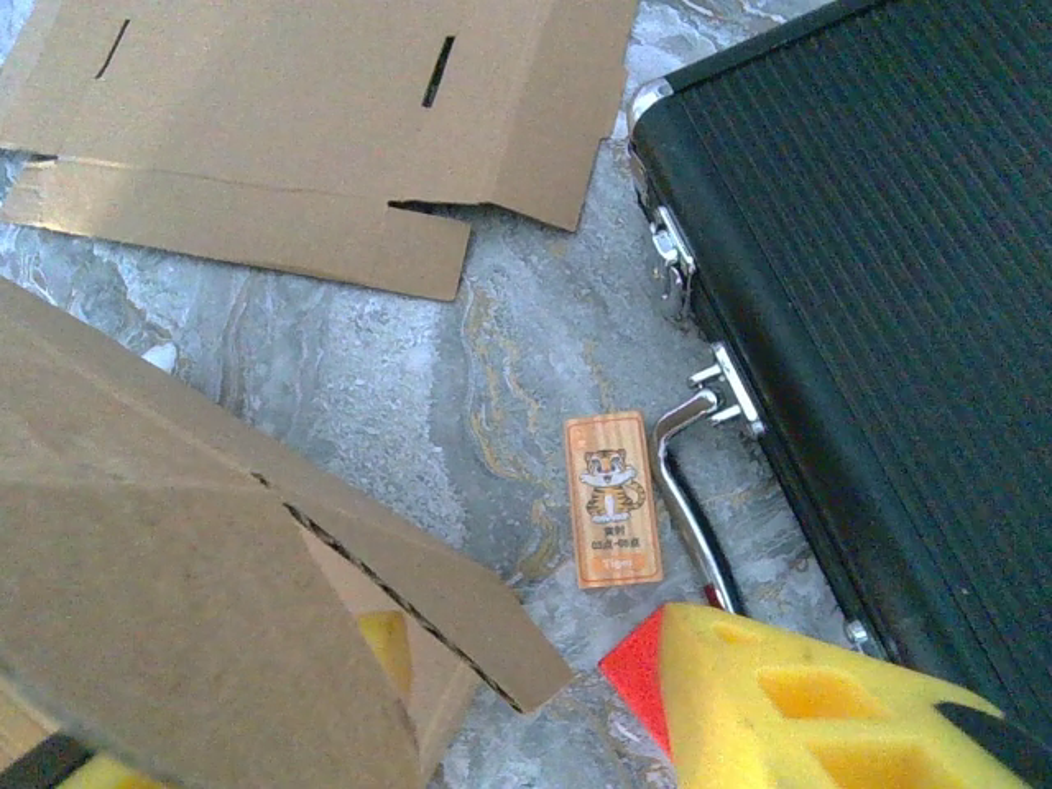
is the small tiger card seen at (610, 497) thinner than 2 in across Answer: yes
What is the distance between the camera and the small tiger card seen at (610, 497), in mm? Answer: 224 mm
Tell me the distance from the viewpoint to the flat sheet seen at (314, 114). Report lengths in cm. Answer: 30.5 cm
